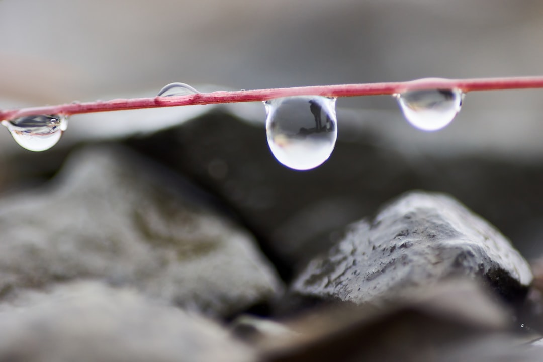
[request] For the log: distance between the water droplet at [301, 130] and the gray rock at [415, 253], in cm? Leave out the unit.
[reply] 0.8
